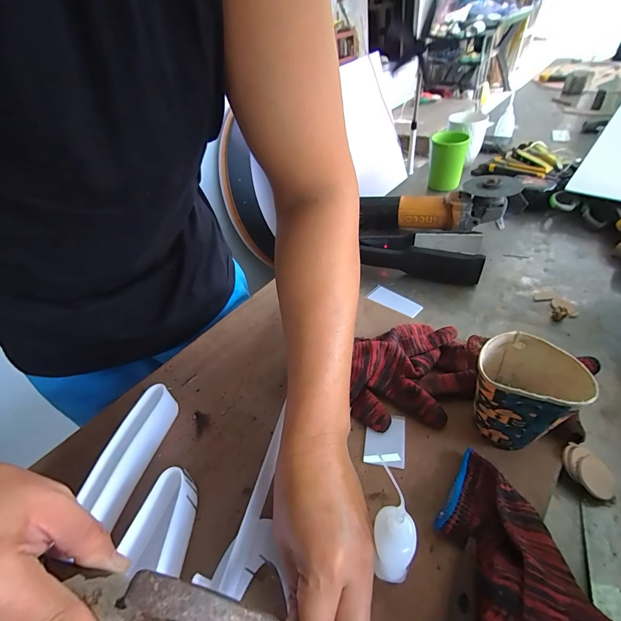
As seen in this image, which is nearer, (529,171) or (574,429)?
(574,429)

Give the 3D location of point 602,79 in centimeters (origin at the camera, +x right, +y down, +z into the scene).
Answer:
(98.8, -78.2, 113.5)

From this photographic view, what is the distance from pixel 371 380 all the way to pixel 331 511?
0.166 metres

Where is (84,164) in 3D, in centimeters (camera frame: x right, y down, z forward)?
(-14.3, -9.3, 21.3)

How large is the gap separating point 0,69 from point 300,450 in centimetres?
28.2

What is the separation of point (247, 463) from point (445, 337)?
0.260 metres

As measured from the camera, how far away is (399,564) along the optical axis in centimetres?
23.3

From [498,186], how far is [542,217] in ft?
0.550

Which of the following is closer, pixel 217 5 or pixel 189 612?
pixel 189 612

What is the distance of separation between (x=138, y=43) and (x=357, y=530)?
0.325 m

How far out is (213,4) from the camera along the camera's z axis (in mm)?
190

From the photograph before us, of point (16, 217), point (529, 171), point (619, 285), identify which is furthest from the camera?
point (529, 171)

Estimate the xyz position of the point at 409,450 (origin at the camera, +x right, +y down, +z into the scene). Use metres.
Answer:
(0.097, 0.138, 0.329)

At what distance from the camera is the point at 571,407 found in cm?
25.7

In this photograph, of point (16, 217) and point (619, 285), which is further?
point (619, 285)

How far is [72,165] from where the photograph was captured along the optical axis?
0.209 meters

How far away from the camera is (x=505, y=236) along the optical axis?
591 mm

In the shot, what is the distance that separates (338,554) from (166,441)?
0.233 metres

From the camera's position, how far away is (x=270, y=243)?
51.17 inches

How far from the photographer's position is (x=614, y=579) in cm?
25.3

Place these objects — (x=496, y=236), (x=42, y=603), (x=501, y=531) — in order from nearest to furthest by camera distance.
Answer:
(x=42, y=603) → (x=501, y=531) → (x=496, y=236)

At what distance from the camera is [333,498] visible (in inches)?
9.27

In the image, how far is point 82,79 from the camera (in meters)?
0.182
